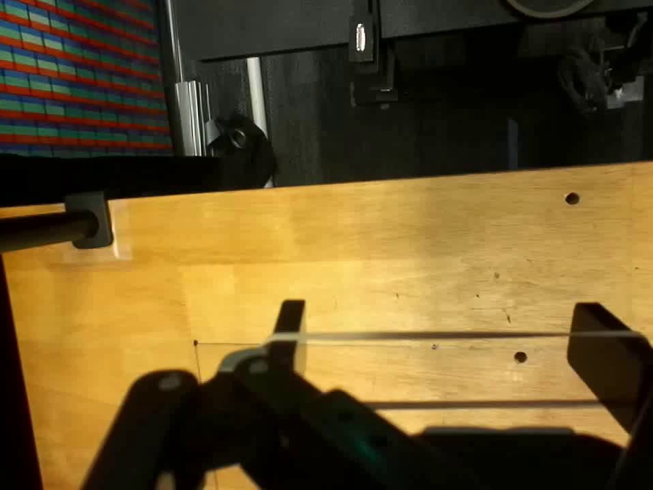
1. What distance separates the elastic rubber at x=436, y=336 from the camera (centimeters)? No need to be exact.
Around 42 cm.
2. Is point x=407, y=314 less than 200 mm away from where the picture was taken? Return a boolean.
false
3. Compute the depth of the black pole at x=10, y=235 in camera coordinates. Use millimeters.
The depth is 403 mm.
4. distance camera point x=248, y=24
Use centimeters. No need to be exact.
The camera is 56 cm from point x=248, y=24.
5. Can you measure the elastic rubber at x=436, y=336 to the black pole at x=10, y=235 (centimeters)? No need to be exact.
35 cm or so.
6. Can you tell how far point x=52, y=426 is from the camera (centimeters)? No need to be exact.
57 cm or so.
